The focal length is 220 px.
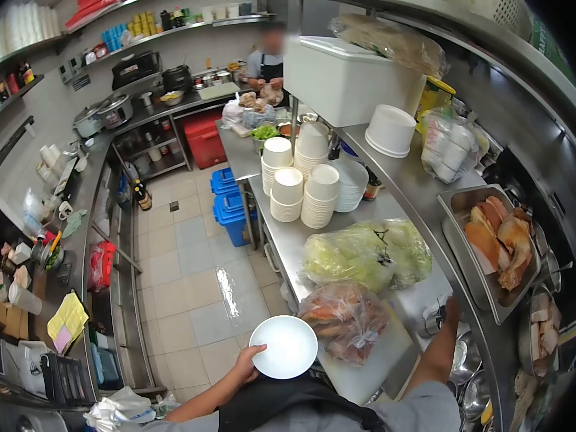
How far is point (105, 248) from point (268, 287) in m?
1.216

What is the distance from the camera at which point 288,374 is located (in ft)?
1.409

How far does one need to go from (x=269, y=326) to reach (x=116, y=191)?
198.3cm

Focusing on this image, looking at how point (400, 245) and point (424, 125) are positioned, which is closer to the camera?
point (424, 125)

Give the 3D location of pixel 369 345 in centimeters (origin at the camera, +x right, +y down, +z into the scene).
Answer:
(27.5, 41.5, 59.4)

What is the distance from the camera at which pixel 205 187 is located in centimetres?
216.7

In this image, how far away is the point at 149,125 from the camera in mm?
1853

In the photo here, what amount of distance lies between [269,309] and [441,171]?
1433 millimetres

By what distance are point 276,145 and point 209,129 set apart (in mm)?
1447

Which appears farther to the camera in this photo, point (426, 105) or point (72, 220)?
point (72, 220)

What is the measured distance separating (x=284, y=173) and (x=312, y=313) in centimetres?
50.4

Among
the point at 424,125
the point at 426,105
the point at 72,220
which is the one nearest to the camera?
the point at 424,125

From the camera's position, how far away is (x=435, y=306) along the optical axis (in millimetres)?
728

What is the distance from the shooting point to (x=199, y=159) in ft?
7.119

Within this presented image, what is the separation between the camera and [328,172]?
2.614ft

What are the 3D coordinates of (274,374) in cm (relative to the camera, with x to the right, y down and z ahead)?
(-2.4, 37.7, 43.2)

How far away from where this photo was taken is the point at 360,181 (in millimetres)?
912

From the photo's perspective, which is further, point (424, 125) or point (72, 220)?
point (72, 220)

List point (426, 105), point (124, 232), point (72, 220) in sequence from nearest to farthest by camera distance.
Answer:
1. point (426, 105)
2. point (72, 220)
3. point (124, 232)

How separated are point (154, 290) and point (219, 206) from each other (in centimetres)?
92.3

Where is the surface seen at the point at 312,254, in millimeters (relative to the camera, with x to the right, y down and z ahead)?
(86, 135, 764)

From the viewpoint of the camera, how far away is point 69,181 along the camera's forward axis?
105.3 centimetres

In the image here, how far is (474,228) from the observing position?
319 mm
